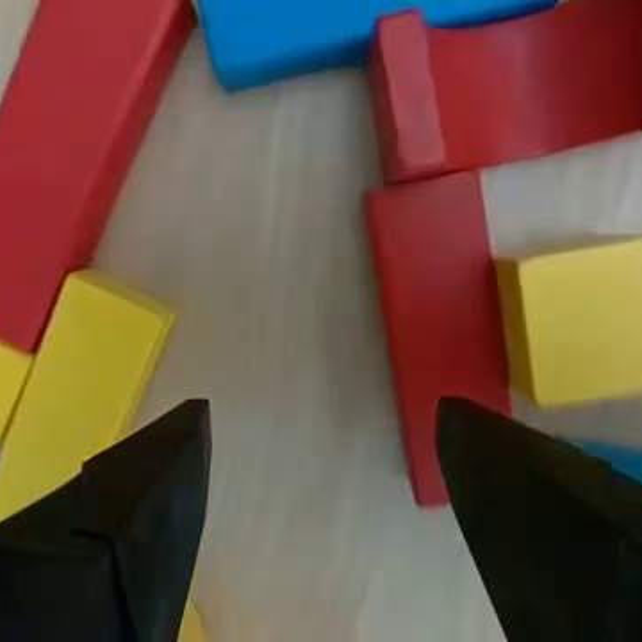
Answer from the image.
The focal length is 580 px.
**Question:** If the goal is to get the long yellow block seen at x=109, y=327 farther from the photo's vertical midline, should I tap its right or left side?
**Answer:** right

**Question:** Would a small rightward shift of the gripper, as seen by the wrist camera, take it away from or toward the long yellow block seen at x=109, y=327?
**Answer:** away from

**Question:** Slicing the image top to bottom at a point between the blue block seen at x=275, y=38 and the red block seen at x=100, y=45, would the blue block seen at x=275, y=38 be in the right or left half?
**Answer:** right

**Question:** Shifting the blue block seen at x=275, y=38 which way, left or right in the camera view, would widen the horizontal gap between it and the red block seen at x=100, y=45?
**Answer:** right

